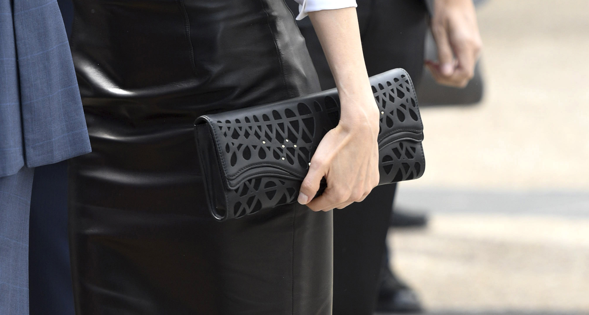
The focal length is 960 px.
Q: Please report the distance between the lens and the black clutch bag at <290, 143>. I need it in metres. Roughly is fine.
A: About 1.17 m.
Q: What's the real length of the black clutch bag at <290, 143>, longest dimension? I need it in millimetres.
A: Somewhere around 270 mm.
